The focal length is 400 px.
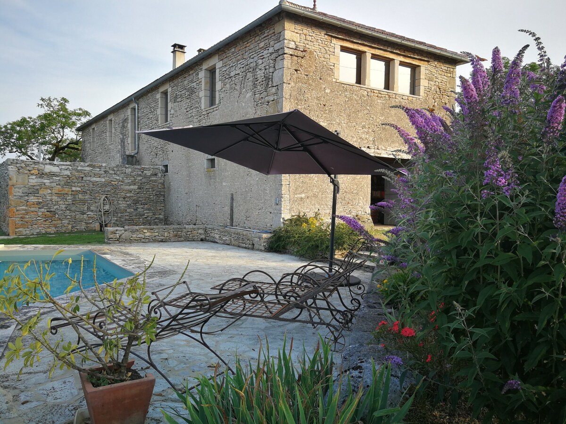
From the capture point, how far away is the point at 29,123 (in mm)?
27969

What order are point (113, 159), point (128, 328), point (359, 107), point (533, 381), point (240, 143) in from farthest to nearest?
1. point (113, 159)
2. point (359, 107)
3. point (240, 143)
4. point (128, 328)
5. point (533, 381)

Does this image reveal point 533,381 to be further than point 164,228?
No

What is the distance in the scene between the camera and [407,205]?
2654mm

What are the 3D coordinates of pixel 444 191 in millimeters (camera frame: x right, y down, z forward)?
(670, -87, 1654)

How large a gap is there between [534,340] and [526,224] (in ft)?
1.42

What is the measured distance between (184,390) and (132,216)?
13.1m

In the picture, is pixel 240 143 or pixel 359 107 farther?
pixel 359 107

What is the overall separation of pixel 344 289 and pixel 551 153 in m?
4.03

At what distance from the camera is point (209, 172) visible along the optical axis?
12.2 metres

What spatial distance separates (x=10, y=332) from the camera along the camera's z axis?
3.53m

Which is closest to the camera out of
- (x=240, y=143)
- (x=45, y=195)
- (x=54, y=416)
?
(x=54, y=416)

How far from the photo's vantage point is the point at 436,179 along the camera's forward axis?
184 centimetres

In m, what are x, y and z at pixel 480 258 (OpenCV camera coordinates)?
(0.70, 0.17, 1.42)

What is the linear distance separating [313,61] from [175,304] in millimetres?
7689

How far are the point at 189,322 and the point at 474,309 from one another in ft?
6.28

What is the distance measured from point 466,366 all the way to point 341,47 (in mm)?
9665

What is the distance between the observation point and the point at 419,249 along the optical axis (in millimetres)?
1872

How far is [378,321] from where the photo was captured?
9.65 feet

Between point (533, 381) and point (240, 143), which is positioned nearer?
point (533, 381)

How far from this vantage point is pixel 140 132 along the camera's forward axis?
12.6 feet

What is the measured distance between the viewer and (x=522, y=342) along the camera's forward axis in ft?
4.80

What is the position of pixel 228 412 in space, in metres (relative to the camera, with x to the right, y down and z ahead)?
(-0.22, 0.81, 1.60)
